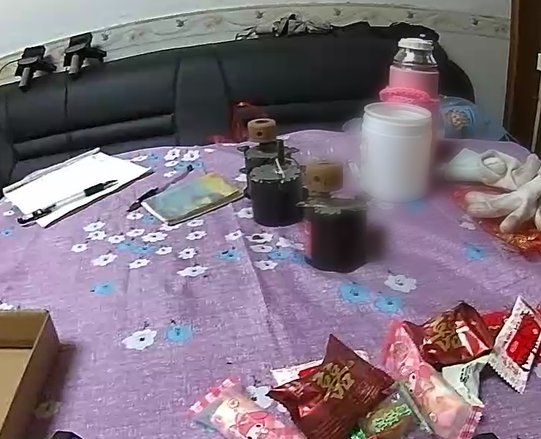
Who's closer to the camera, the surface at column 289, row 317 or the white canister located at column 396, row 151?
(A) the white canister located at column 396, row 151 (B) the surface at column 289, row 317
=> B
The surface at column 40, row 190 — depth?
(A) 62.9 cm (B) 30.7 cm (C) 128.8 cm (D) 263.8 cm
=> A
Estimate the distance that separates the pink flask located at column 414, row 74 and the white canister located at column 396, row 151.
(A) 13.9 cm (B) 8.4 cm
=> A
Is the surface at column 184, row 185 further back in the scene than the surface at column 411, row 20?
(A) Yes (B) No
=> B
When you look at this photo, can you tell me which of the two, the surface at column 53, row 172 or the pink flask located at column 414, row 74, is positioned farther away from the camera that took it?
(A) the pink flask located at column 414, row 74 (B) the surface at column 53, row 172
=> B
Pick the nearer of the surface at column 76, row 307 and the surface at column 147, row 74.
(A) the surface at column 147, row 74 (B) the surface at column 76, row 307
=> B
